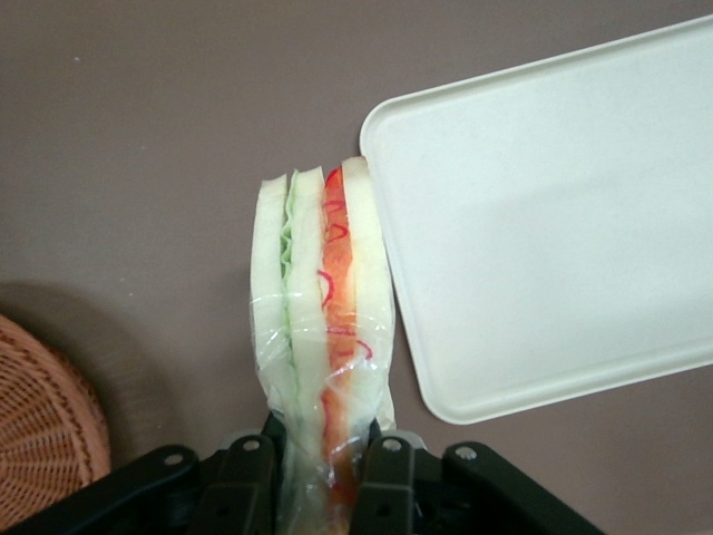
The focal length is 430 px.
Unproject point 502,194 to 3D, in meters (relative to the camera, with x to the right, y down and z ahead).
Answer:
(0.115, -0.063, 0.346)

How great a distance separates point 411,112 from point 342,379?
273mm

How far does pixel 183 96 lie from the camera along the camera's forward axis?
0.350 metres

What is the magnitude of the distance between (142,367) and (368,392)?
298 millimetres

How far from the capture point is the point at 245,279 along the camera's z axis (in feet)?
1.169

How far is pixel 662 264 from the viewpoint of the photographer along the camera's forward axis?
0.348 metres

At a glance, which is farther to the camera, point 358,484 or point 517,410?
point 517,410

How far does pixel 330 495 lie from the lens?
118mm

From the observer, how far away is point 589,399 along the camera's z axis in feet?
1.167

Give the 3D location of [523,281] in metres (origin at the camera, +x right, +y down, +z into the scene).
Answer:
(0.133, 0.006, 0.350)

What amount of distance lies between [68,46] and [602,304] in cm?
48.2

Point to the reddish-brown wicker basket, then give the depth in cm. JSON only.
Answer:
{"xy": [46, 447], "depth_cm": 34.8}

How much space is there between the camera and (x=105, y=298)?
35.8 cm

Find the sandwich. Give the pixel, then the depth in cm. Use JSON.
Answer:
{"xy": [323, 323], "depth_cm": 13.1}

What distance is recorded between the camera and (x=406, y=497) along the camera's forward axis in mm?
90

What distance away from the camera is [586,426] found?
357mm

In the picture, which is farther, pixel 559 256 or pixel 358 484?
pixel 559 256

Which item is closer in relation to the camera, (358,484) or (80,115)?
(358,484)

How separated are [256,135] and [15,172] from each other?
0.203m

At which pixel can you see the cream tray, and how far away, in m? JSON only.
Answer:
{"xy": [556, 223], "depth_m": 0.347}
